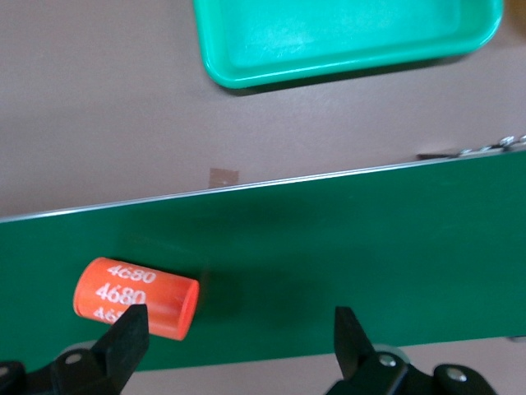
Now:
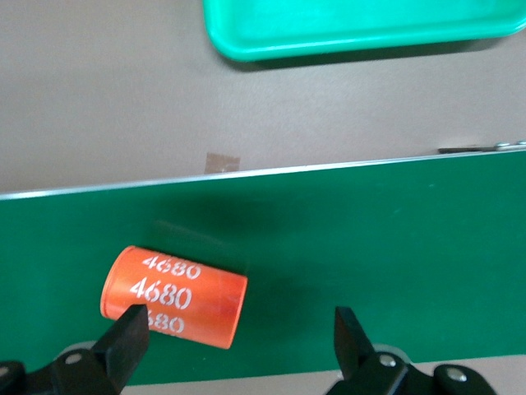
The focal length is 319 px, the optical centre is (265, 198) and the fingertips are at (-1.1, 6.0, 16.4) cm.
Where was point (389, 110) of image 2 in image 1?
[369, 122]
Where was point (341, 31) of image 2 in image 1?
[322, 55]
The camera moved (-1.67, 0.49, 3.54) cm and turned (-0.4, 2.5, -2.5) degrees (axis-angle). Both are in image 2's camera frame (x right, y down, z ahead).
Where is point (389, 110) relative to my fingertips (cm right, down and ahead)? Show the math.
Match in image 1: (369, 122)
Lens distortion: small
Without the rotation = (369, 122) rotated by (0.4, -2.5, 2.5) degrees = (357, 125)
Disparity in x = 357 - 389 = -32 px
Pixels from centre = 357 - 265 = 92 px
Depth = (focal length · move right - pixels from centre · move ahead) / disparity = (319 · (-1.67) - 92 · 3.54) / (-32) = (-532.73 - 325.68) / (-32) = -858.41 / (-32) = 26.8 cm
Right of the camera = (x - centre x) · depth / focal length = (389 - 265) · 26.8 / 319 = 10.4 cm
Down from the camera = (y - centre y) · depth / focal length = (110 - 198) · 26.8 / 319 = -7.4 cm
From the fingertips = (right, down, depth) - fingertips = (10.4, -7.4, 26.8) - (-1.1, 6.0, 16.4) = (11.5, -13.4, 10.4) cm
If I closed now, would that point be between the fingertips? no
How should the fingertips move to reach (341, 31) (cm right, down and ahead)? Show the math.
Match in image 1: (322, 55)
Lens distortion: small
Without the rotation = (322, 55) rotated by (0.4, -2.5, 2.5) degrees = (314, 56)
Disparity in x = 314 - 341 = -27 px
Pixels from centre = 314 - 265 = 49 px
Depth = (focal length · move right - pixels from centre · move ahead) / disparity = (319 · (-1.67) - 49 · 3.54) / (-27) = (-532.73 - 173.46) / (-27) = -706.19 / (-27) = 26.2 cm
Right of the camera ≈ 6.3 cm
Down from the camera ≈ -13.9 cm
From the fingertips = (right, down, depth) - fingertips = (6.3, -13.9, 26.2) - (-1.1, 6.0, 16.4) = (7.4, -19.9, 9.8) cm
If I closed now, would that point be between the fingertips? no
